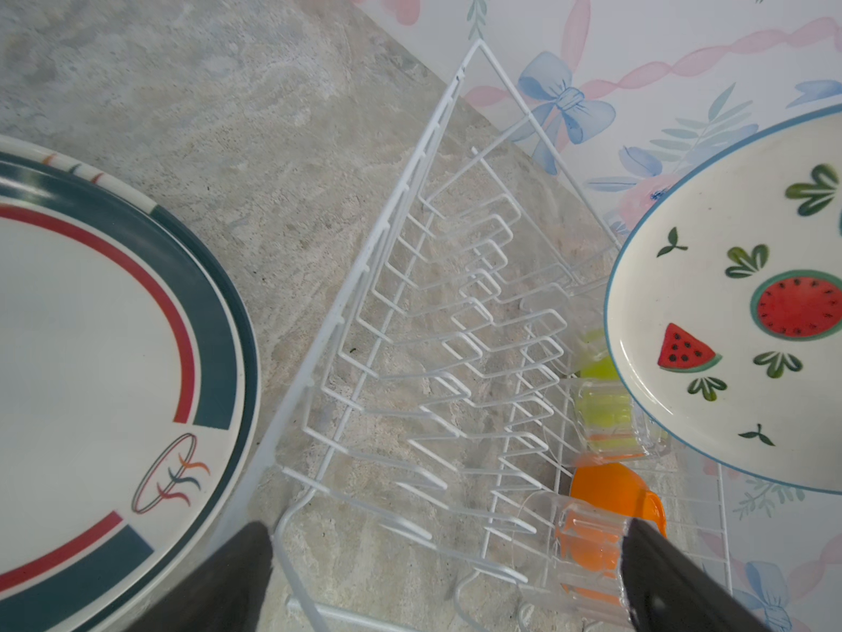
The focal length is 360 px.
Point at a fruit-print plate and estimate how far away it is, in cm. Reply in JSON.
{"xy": [792, 286], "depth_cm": 20.1}
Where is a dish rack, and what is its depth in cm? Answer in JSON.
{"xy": [421, 433], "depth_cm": 29.2}
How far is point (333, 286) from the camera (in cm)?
26.6
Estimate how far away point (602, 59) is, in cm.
40.4
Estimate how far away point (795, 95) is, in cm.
43.7
